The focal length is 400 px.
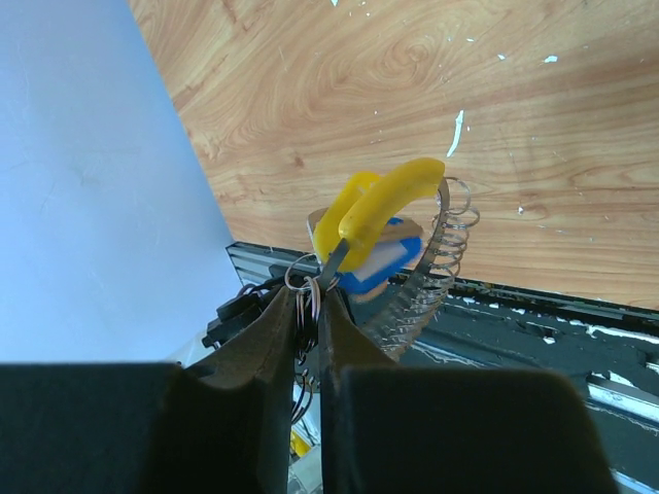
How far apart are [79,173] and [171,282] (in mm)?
244

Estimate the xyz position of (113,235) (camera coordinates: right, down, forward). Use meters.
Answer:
(-0.375, -0.016, 0.702)

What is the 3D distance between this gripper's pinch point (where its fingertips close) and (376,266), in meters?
0.03

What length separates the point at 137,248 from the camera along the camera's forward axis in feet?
2.37

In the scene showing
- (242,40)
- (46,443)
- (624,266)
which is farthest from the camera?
(242,40)

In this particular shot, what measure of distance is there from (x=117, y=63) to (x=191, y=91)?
0.20m

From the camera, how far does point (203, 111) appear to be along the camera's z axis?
0.59m

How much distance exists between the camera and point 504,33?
205 millimetres

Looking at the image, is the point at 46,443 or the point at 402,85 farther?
the point at 402,85

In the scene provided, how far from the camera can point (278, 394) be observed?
7.0cm

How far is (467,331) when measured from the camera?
0.34m

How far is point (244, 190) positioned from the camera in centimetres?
59.9

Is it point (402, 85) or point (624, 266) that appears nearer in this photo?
point (624, 266)

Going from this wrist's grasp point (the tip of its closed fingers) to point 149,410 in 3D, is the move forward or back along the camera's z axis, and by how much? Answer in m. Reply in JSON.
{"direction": "back", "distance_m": 0.118}

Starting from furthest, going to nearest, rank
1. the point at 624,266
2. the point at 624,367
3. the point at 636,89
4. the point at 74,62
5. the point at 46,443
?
the point at 74,62 → the point at 624,367 → the point at 624,266 → the point at 636,89 → the point at 46,443

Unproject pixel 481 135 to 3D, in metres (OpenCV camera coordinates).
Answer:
(0.094, -0.066, 0.242)

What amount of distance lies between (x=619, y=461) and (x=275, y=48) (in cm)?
42.2

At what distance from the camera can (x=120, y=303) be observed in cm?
71.7

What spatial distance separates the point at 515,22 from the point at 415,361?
318 mm

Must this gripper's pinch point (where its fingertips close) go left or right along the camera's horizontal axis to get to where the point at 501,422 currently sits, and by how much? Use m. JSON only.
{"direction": "right", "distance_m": 0.020}

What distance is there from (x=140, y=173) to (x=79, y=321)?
278mm

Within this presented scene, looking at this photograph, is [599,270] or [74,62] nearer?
[599,270]

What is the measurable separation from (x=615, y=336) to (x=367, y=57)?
0.24 metres

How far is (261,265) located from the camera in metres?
0.69

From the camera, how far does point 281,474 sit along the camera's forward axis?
0.08 m

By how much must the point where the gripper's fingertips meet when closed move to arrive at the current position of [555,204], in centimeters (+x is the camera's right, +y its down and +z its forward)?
(13.6, -4.2, 7.5)

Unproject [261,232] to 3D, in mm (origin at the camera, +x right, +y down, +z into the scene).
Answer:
(-101, -19, 621)
